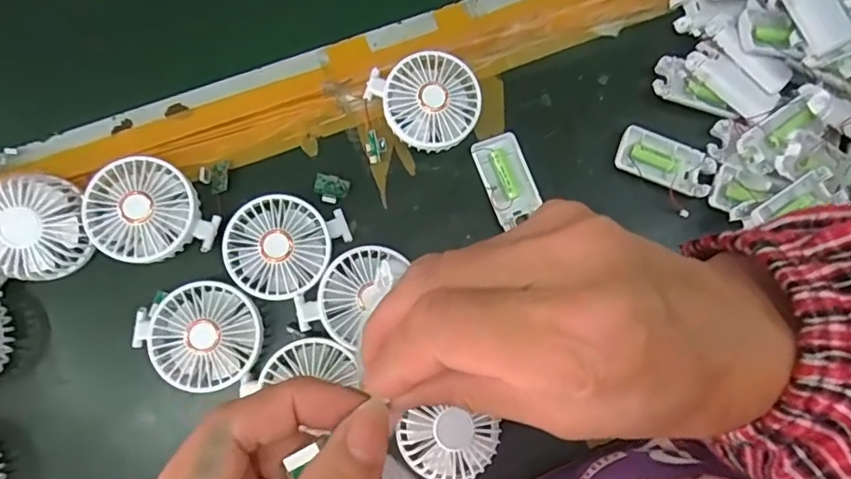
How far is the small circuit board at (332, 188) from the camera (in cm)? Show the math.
Opposite edges: (314, 184), (348, 193)
Real span: about 3.2 cm
Span in the image = sqrt((348 - 314)^2 + (193 - 184)^2) = 35 px
Focal length: about 560 px
Distance = focal length * real span / span in the image = 560 * 3.2 / 35 = 51.2 cm
